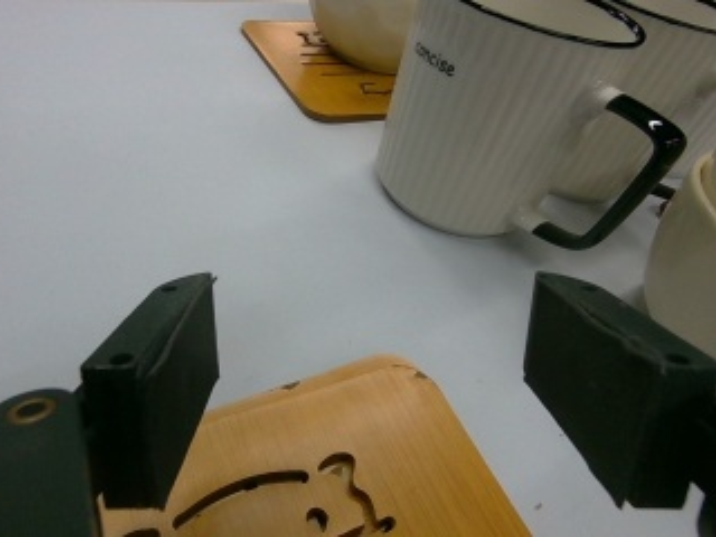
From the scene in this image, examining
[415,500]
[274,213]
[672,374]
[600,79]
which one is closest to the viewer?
[672,374]

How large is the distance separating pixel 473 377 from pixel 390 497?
63 millimetres

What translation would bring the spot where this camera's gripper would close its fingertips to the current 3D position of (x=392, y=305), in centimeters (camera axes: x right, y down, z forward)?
(1.0, 0.7, 8.2)

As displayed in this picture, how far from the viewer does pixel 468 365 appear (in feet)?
0.604

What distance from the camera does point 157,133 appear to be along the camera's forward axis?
0.792 ft

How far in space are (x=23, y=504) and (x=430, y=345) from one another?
0.497 feet

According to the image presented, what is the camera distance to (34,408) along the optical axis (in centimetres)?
6.3

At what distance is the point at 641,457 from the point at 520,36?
0.145 m

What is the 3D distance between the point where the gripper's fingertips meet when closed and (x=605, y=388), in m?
0.051

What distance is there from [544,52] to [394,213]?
0.095 meters

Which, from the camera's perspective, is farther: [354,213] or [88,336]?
[354,213]

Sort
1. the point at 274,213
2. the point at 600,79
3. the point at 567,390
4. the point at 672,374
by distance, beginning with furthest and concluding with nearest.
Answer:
the point at 274,213, the point at 600,79, the point at 567,390, the point at 672,374

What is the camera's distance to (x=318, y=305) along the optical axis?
18.7 centimetres

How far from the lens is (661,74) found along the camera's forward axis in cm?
22.5

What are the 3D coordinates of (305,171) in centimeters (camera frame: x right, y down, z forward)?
(-2.7, -4.9, 24.6)

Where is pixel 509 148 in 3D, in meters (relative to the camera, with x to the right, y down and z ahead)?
(0.060, -0.048, 0.198)

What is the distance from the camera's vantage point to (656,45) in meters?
0.217

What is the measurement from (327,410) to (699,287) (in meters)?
0.136

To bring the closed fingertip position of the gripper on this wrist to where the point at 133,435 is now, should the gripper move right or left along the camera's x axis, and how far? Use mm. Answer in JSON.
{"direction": "left", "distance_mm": 35}

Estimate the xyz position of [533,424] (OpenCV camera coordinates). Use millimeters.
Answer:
(61, 54, 173)

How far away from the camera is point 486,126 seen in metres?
0.193

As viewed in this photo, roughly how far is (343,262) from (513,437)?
93mm

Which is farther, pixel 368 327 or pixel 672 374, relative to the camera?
pixel 368 327

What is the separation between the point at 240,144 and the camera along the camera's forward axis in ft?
0.821

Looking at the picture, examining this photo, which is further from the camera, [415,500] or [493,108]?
[493,108]

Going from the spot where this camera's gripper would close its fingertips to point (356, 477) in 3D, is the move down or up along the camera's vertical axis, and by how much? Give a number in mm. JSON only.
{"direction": "down", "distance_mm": 50}

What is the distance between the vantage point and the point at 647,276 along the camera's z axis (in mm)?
207
